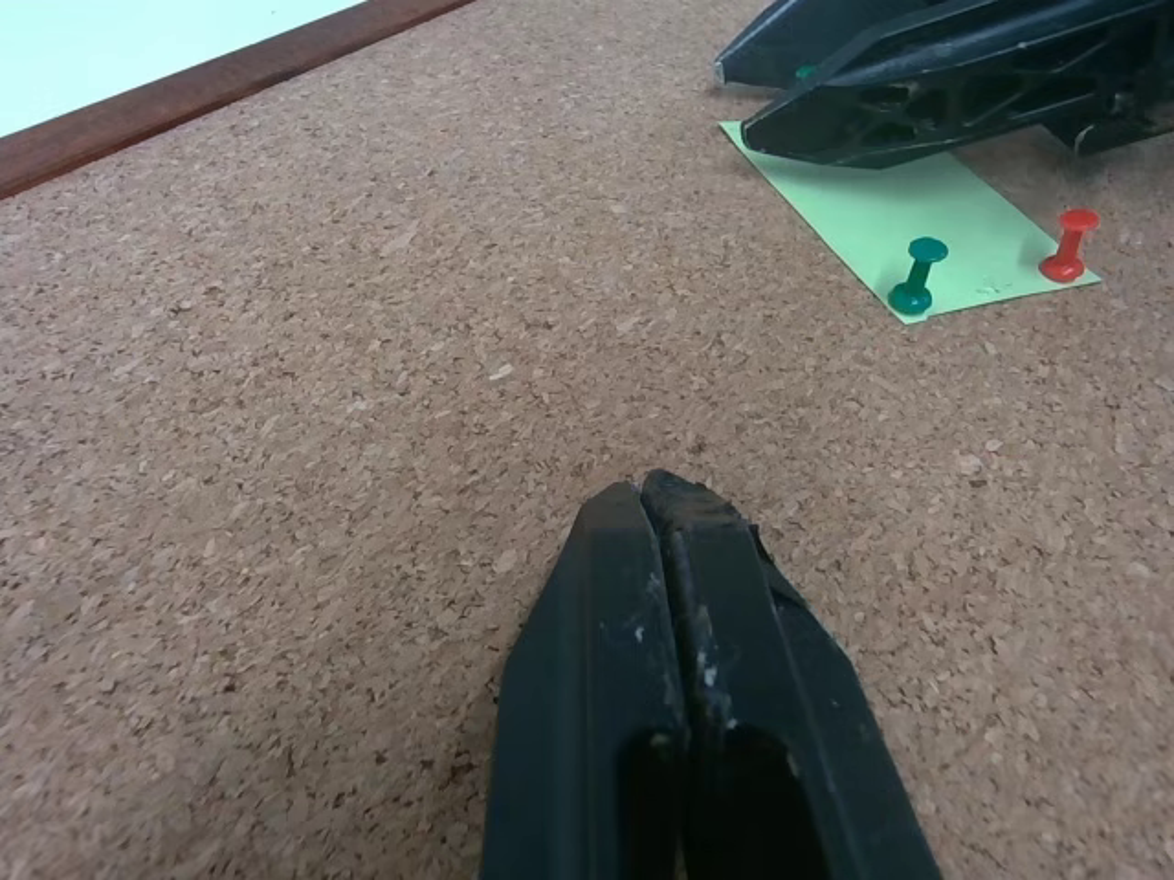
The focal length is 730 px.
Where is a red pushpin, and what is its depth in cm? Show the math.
Location: (1068, 241)
Endpoints: (1058, 280), (1086, 209)
Span in the image = sqrt((1086 - 1058)^2 + (280 - 209)^2) = 76 px
Actual span ≈ 1.4 cm
Distance = focal length * actual span / span in the image = 730 * 1.4 / 76 = 13.4 cm
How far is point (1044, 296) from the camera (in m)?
0.144
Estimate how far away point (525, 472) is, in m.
0.110
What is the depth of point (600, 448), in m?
0.114
